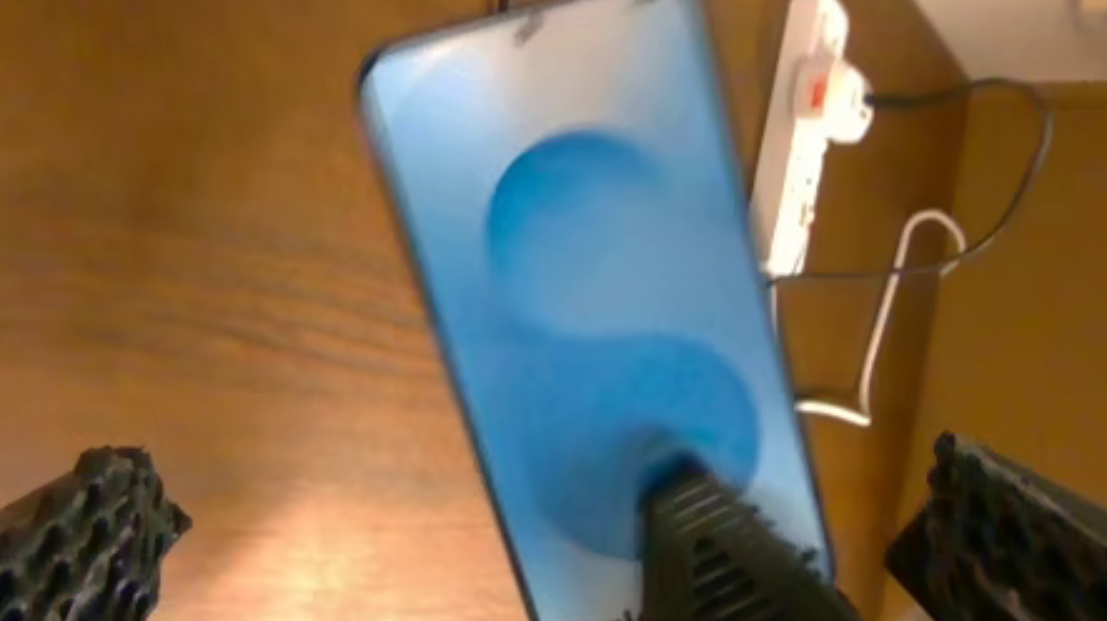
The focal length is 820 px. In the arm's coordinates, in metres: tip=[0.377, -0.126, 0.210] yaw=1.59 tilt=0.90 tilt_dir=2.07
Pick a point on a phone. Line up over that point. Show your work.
Phone: at (544, 111)
Going straight down, the gripper lands at: (5, 267)
Gap right in the picture ~ 0.058 m
Gap up in the picture ~ 0.046 m
Picture right, in the arm's axes = (cos(yaw), sin(yaw)) = (cos(1.59), sin(1.59)) = (-0.019, 1.000)
Picture up, in the arm's axes = (-sin(yaw), cos(yaw)) = (-1.000, -0.019)
Move = gap right * picture right + gap up * picture up = 0.058 * (-0.019, 1.000) + 0.046 * (-1.000, -0.019) = (-0.047, 0.057) m
Goal = tip + move = (0.377, -0.126) + (-0.047, 0.057) = (0.330, -0.069) m
Distance to move = sqrt((-0.047)**2 + 0.057**2) = 0.074 m
Already lined up (within 0.02 m)? 0.074 >= 0.02, so no
